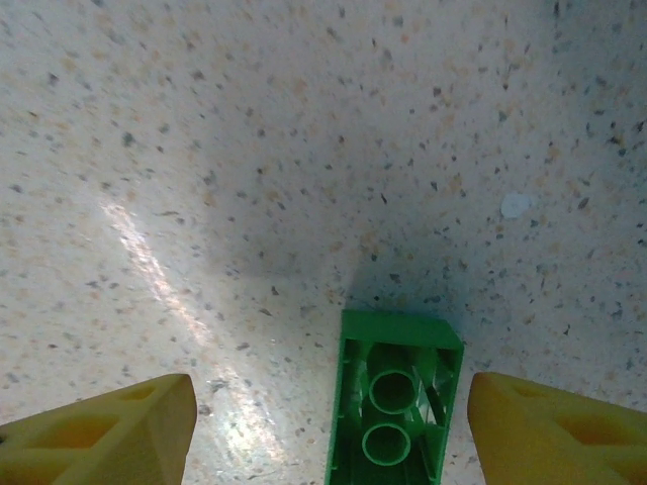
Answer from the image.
<question>I want to touch the green brick at pixel x=394, y=405. How should I move, in my own frame?</question>
<answer>0.7 in right, 0.5 in down and 0.3 in forward to get there.</answer>
